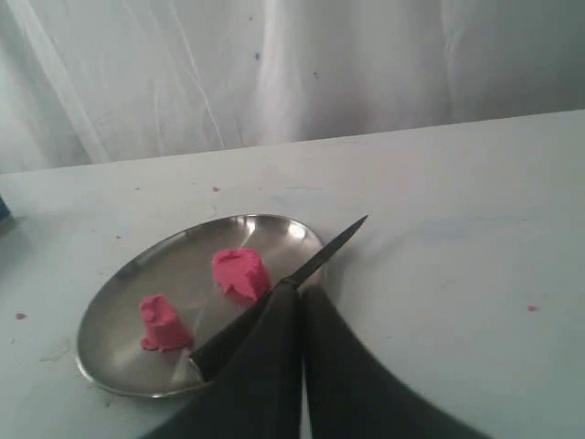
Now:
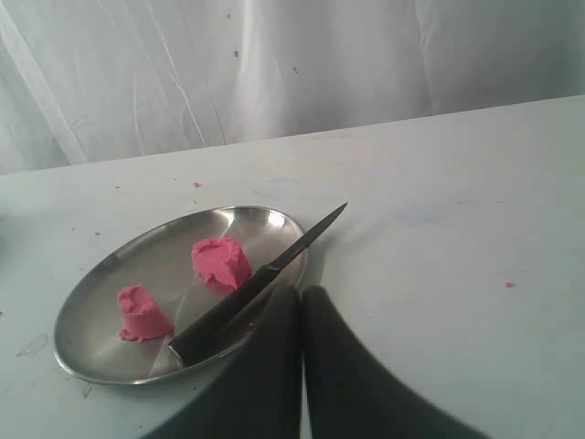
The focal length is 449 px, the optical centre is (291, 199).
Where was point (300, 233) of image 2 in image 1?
[320, 246]
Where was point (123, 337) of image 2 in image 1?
[144, 347]
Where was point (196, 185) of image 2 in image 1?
[214, 189]
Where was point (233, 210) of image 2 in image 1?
[253, 219]
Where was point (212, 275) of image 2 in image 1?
[231, 286]
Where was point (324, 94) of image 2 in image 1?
[344, 99]
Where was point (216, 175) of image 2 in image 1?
[235, 179]
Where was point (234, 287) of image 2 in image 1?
[253, 299]
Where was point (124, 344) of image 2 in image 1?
[145, 354]
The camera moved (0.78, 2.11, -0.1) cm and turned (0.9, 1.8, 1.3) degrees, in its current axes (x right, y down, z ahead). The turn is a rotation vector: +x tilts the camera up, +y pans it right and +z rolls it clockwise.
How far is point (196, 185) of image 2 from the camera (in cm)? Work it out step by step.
In image 1: (214, 189)
Lens distortion: small
Without the rotation = (214, 189) rotated by (-0.9, -1.8, -1.3) degrees = (199, 198)
Parallax in y = 198 − 185 = 13 px
Pixels from centre = 198 − 199 = -1 px
Depth = (focal length × move down − pixels from centre × move ahead) / parallax = (449 × 2.11 − (-1) × (-0.1)) / 13 = (947.39 − 0.1) / 13 = 947.29 / 13 = 72.9 cm
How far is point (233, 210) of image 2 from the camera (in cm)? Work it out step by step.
In image 1: (253, 219)
Lens distortion: small
Without the rotation = (253, 219) rotated by (-0.9, -1.8, -1.3) degrees = (239, 227)
Parallax in y = 227 − 210 = 17 px
Pixels from centre = 227 − 199 = 28 px
Depth = (focal length × move down − pixels from centre × move ahead) / parallax = (449 × 2.11 − 28 × (-0.1)) / 17 = (947.39 − (-2.8)) / 17 = 950.19 / 17 = 55.9 cm
